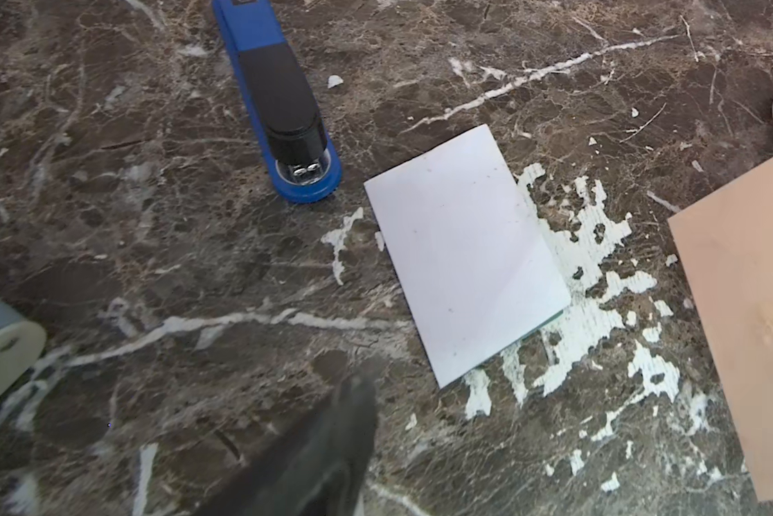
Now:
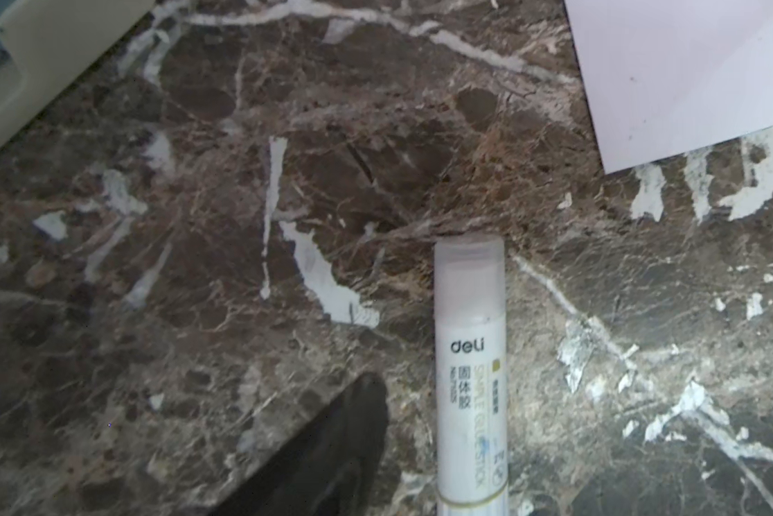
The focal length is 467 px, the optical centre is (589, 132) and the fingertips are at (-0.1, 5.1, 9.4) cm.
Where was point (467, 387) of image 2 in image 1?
out of view
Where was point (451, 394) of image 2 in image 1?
out of view
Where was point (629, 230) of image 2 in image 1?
[466, 430]
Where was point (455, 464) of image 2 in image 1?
out of view
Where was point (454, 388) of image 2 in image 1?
out of view
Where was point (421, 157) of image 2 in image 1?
[284, 422]
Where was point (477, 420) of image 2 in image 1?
out of view
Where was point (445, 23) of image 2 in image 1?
[301, 307]
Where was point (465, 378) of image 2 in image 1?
out of view
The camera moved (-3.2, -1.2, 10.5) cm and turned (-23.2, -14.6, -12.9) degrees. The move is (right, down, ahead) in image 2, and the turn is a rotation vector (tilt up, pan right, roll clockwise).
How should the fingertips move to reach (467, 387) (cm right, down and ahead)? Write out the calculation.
Same point in image 1: out of view, so can't triangulate
Estimated depth ~ 16.0 cm
Right of the camera ~ -4.2 cm
Down from the camera ~ 8.2 cm
From the fingertips = (right, down, depth) - fingertips = (-4.2, 8.2, 16.0) - (-0.1, 5.1, 9.4) = (-4.1, 3.1, 6.6) cm
Would closing now pinch that exact spot? no
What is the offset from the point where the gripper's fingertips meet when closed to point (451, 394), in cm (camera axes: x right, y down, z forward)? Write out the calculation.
Same point in image 1: out of view, so can't triangulate
Estimated depth ~ 16.0 cm
Right of the camera ~ -4.7 cm
Down from the camera ~ 8.4 cm
From the fingertips = (right, down, depth) - fingertips = (-4.7, 8.4, 16.0) - (-0.1, 5.1, 9.4) = (-4.6, 3.3, 6.6) cm
Would closing now pinch that exact spot? no
